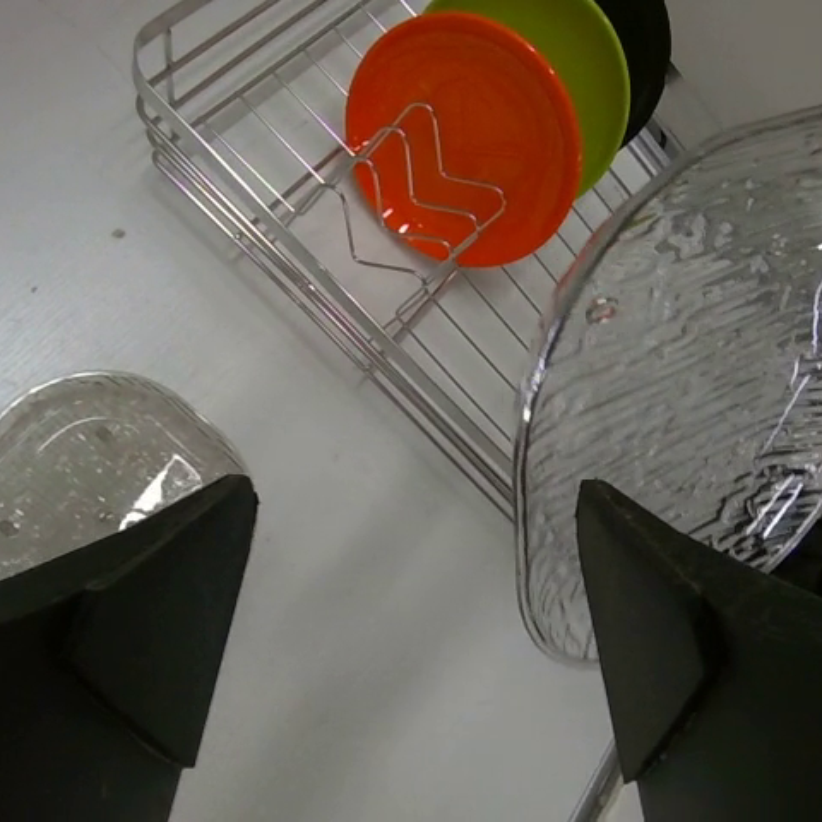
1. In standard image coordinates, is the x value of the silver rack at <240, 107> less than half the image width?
yes
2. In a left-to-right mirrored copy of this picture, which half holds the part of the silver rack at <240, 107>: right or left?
right
